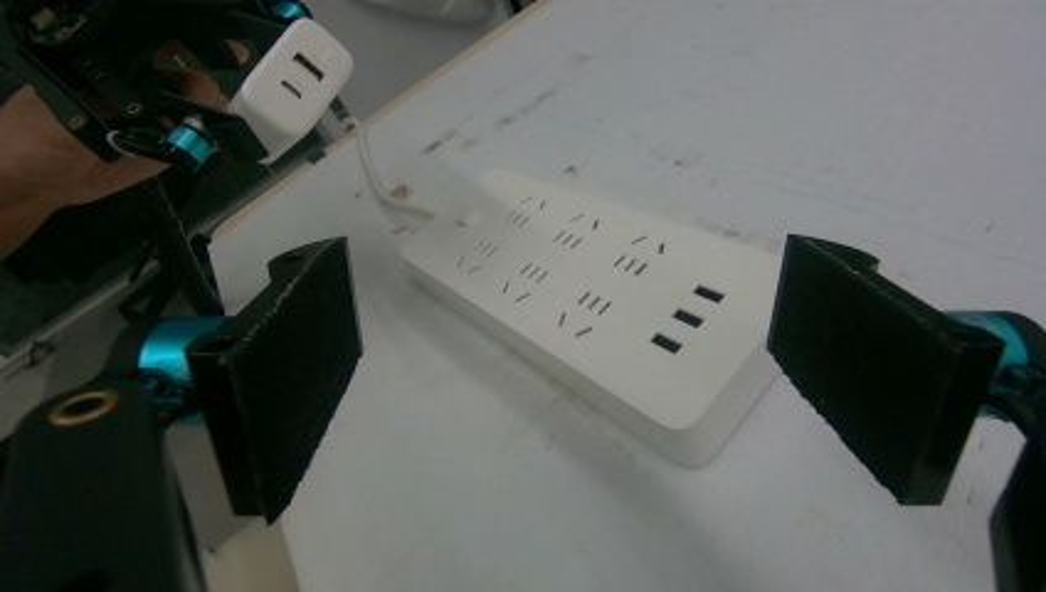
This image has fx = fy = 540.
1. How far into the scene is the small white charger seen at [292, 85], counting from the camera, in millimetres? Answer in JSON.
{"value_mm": 207}
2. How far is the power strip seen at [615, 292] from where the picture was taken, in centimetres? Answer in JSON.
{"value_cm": 23.6}
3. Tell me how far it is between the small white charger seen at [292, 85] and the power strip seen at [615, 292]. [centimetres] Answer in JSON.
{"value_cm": 15.6}
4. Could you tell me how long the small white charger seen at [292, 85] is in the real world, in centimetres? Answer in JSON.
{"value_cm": 5.0}
